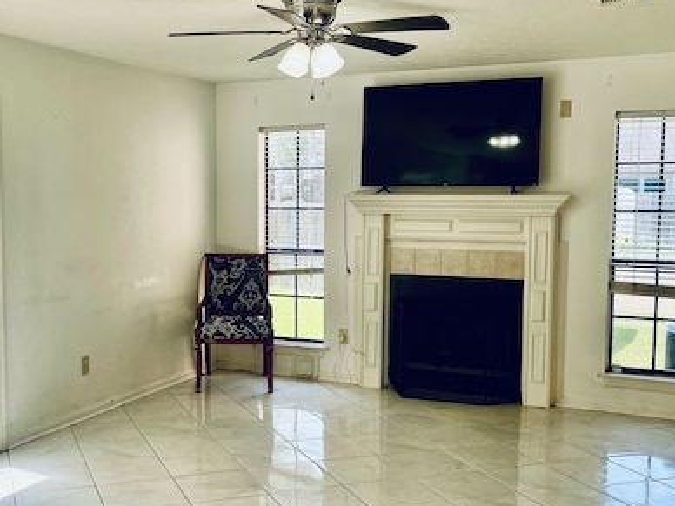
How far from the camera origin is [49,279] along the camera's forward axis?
466 centimetres

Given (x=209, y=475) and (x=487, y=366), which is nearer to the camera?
(x=209, y=475)

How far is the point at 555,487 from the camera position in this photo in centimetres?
409

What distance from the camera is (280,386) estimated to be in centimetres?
602

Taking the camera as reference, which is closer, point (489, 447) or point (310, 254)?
point (489, 447)

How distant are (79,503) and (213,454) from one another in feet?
3.09

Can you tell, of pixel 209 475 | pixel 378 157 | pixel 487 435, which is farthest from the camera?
pixel 378 157

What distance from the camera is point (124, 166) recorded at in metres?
5.33

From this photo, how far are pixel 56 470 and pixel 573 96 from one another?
421 cm

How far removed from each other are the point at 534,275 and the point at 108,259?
3034mm

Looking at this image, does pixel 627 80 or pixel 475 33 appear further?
pixel 627 80

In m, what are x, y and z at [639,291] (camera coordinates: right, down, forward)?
(2.07, 0.27, 5.56)

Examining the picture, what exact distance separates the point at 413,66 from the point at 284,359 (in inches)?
101

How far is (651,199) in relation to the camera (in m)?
5.52

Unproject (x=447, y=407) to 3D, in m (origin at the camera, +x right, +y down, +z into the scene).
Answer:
(0.78, 1.11, 5.58)

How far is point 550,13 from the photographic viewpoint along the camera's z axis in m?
4.07

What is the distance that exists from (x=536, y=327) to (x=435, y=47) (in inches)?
83.8

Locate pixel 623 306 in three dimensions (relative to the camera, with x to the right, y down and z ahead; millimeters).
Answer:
(1992, 381, 5625)

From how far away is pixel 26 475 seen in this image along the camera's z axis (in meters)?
3.92

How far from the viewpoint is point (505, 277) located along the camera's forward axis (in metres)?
5.79

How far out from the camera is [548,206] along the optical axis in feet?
18.2

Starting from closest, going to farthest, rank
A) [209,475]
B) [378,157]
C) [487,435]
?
[209,475], [487,435], [378,157]

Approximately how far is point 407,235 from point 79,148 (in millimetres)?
2562
